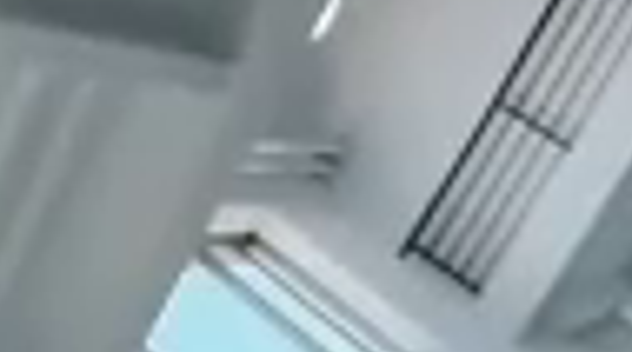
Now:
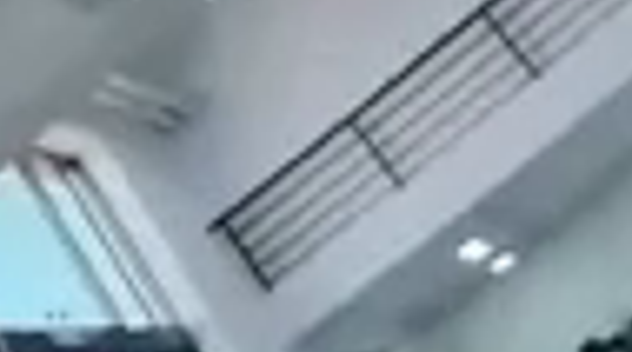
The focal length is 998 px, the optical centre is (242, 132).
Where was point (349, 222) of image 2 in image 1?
[533, 200]
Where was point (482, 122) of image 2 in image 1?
[625, 57]
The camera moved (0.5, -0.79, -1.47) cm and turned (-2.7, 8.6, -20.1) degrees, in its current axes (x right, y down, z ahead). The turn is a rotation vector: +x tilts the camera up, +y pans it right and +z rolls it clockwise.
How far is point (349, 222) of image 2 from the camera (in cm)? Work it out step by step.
Same point in image 1: (533, 200)
Lens distortion: small
Corrected for the turn = (533, 200) rotated by (2.7, -8.6, 20.1) degrees = (347, 220)
Parallax in x = 347 - 349 = -2 px, too small to triangulate
Depth by eye ≈ 416.0 cm
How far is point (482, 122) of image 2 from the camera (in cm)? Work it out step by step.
Same point in image 1: (625, 57)
Lens distortion: too large to triangulate
Depth by eye ≈ 402.1 cm
